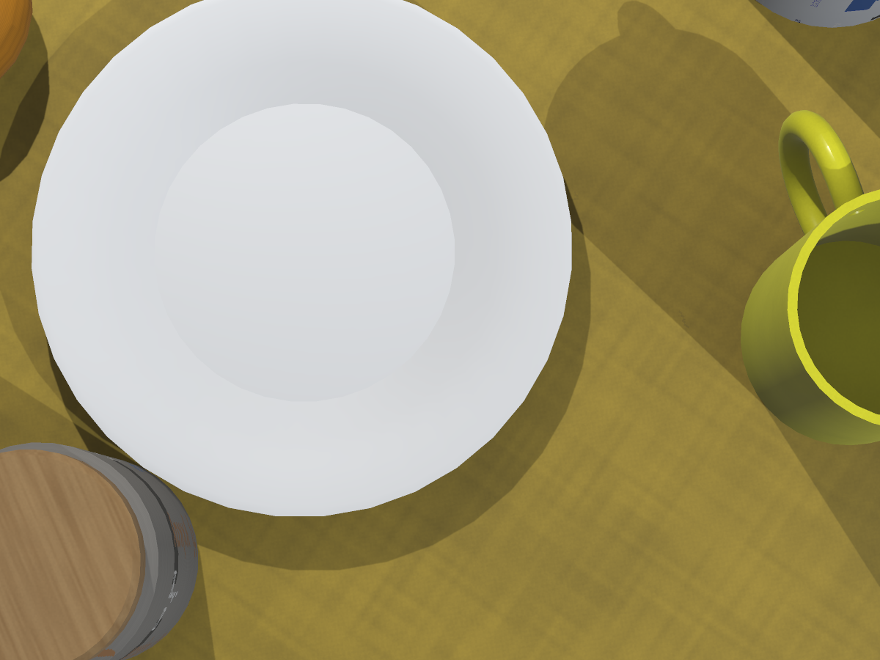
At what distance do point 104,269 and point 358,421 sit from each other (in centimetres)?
10.2

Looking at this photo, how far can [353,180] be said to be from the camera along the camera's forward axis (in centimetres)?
75.8

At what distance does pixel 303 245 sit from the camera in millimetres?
756

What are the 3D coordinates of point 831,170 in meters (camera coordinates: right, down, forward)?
(0.122, -0.050, 0.674)

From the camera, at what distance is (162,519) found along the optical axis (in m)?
0.666

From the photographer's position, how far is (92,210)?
0.748 m

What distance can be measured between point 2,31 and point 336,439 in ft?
0.581

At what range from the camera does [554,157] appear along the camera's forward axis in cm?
74.4

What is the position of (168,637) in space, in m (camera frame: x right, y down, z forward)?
(-0.094, 0.106, 0.746)

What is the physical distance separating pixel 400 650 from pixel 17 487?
0.178 m

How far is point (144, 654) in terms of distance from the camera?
74.6 cm

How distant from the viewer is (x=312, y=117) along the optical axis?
0.760 metres

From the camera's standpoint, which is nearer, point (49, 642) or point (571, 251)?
point (49, 642)

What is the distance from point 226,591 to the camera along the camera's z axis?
74.8 centimetres

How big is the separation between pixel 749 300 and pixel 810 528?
0.269ft

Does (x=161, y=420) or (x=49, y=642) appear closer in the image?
(x=49, y=642)

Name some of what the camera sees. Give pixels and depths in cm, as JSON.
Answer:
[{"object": "plate", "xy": [301, 251], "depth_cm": 75.6}]
